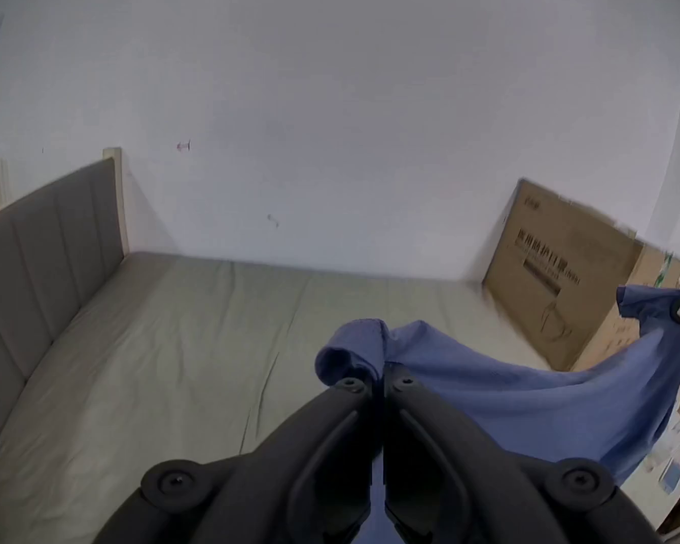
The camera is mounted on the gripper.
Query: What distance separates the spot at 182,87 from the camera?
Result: From the viewpoint of this photo, the spot at 182,87 is 27.8 inches away.
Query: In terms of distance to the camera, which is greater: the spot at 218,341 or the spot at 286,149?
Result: Given the spot at 218,341 and the spot at 286,149, the farther one from the lens is the spot at 286,149.
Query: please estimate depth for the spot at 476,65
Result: As far as I can tell, the spot at 476,65 is 29.0 inches from the camera.
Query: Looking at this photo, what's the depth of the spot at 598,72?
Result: Relative to the camera, the spot at 598,72 sits at a depth of 27.7 inches.
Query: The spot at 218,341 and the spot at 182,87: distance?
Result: The actual distance between the spot at 218,341 and the spot at 182,87 is close to 30.2 inches.
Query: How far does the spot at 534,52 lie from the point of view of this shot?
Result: The spot at 534,52 appears at a camera distance of 27.3 inches.
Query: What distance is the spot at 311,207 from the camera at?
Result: In this image, the depth of the spot at 311,207 is roughly 38.0 inches.
